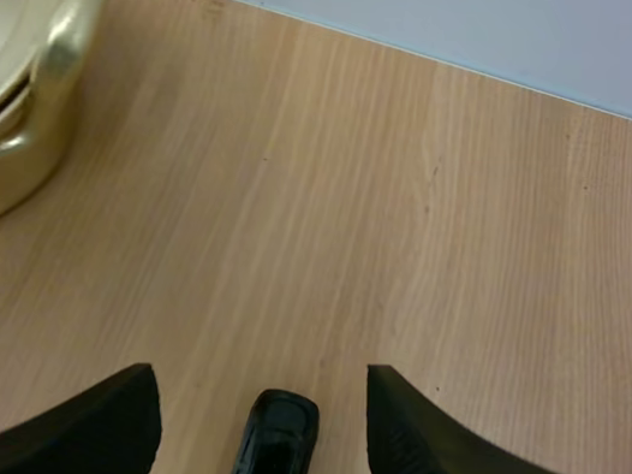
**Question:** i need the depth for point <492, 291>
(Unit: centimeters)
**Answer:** ~22.5cm

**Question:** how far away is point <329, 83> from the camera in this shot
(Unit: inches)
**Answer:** ~10.2in

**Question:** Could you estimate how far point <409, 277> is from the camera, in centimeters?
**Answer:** ~22.2cm

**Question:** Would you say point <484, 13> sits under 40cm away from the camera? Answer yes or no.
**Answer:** Yes

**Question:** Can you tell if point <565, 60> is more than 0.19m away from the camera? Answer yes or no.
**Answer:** Yes

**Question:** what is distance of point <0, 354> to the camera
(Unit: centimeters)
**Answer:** ~18.7cm

